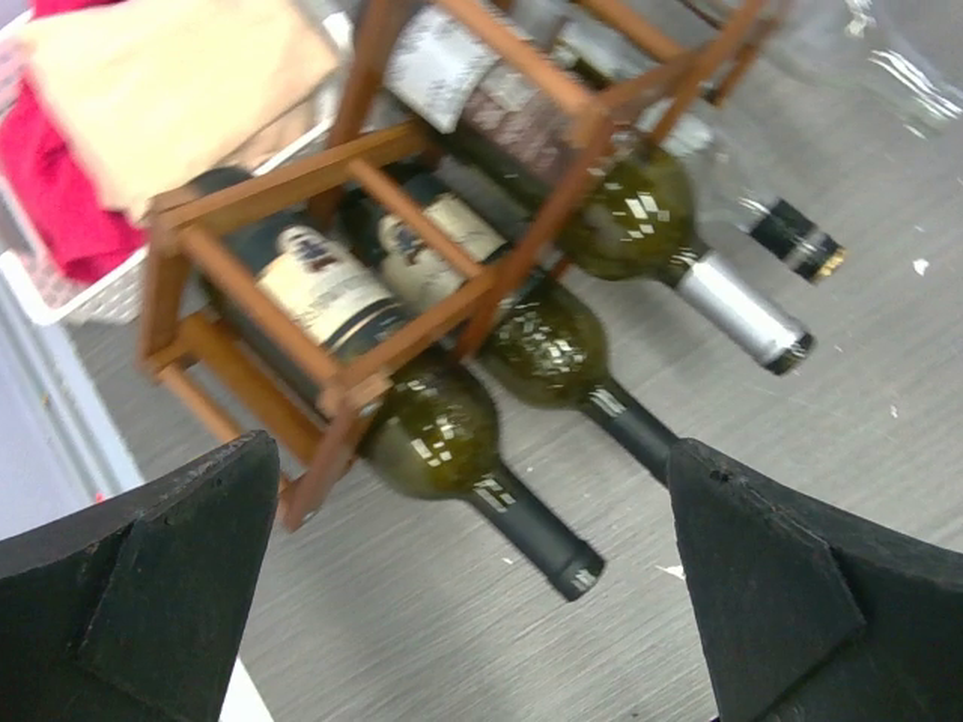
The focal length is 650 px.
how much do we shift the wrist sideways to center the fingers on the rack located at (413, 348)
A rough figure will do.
3 cm to the left
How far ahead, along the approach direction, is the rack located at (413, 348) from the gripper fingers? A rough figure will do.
11 cm
